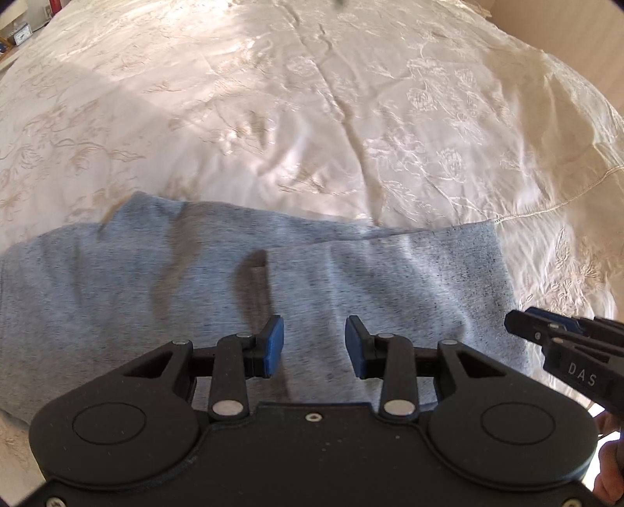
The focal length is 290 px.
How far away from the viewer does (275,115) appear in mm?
331

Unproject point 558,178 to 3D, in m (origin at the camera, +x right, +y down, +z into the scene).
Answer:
(0.458, -0.144, 0.386)

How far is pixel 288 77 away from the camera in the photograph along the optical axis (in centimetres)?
36.7

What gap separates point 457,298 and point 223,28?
2.047 feet

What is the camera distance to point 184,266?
24.5 cm

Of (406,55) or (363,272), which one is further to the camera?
(406,55)

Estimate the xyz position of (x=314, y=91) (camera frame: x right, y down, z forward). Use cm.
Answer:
(-0.2, -23.0, 36.1)

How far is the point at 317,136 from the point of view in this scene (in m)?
0.326

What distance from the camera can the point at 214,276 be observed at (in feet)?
0.803

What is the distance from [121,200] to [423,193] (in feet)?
1.137

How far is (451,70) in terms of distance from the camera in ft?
1.516

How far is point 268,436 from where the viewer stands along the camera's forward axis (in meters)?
0.051

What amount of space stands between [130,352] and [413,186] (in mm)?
347

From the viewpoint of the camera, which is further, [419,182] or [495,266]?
[419,182]

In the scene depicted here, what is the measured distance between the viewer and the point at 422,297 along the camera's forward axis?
0.881ft

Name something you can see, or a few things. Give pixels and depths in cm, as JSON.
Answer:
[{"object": "bedspread", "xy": [312, 117], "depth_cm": 33.8}]

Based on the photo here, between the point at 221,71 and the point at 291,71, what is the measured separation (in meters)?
0.108

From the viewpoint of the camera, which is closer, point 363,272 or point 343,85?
point 363,272
